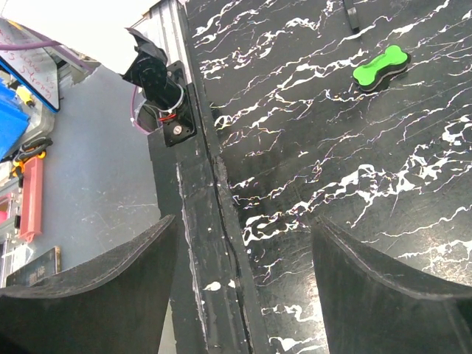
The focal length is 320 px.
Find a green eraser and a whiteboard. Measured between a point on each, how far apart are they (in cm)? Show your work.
Green eraser: pixel (389, 63), depth ~ 45.4 cm
Whiteboard: pixel (29, 64), depth ~ 80.2 cm
Offset in the image plane ~ 76.7 cm
Depth offset = 80.2 - 45.4 = 34.8 cm
Total distance = sqrt(offset in the image plane**2 + depth offset**2) = sqrt(76.7**2 + 34.8**2) = 84.2 cm
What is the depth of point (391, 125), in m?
0.448
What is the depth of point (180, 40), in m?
0.719
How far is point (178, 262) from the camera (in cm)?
53.0
